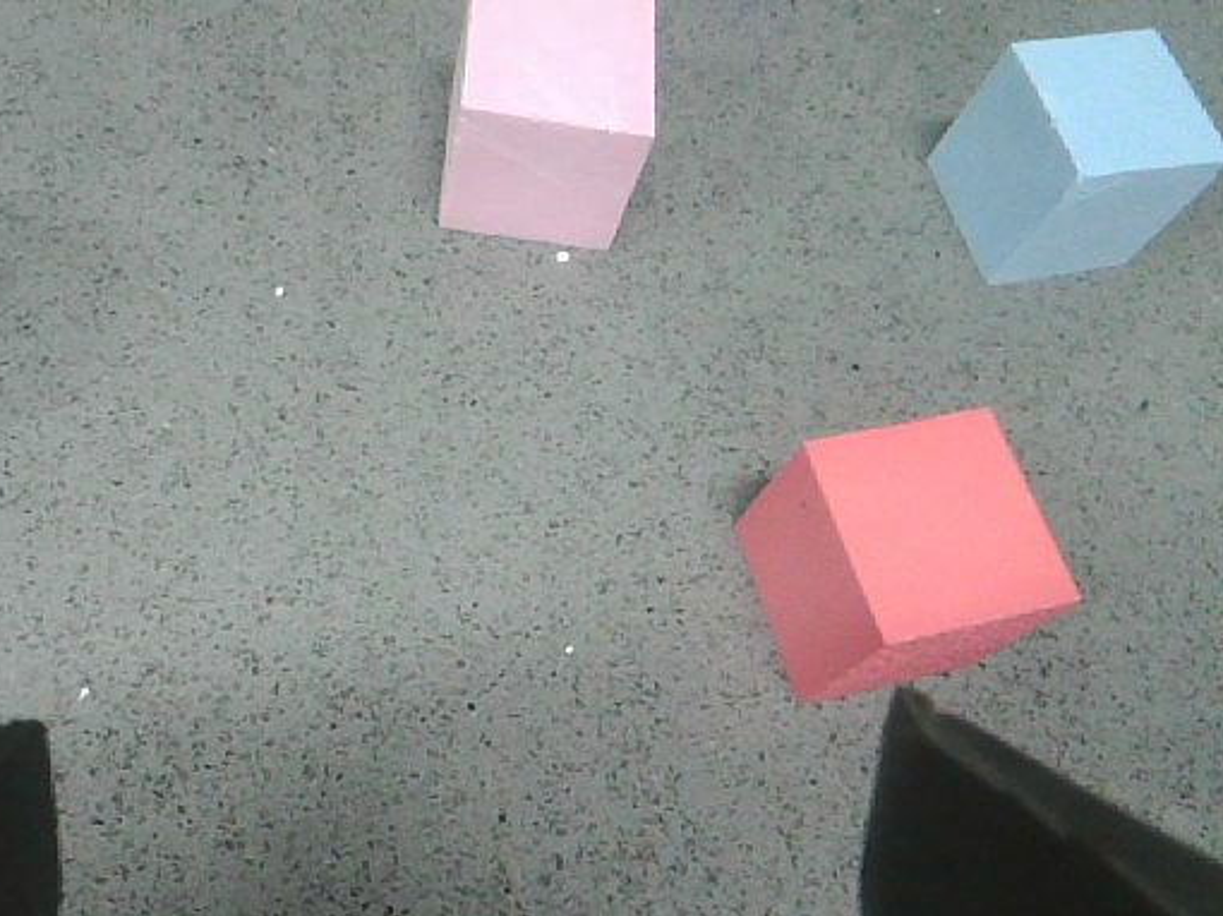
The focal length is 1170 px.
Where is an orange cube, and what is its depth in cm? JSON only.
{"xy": [900, 550], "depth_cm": 32.2}
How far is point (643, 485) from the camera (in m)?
0.388
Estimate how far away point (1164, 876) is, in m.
0.071
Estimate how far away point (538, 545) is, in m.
0.374
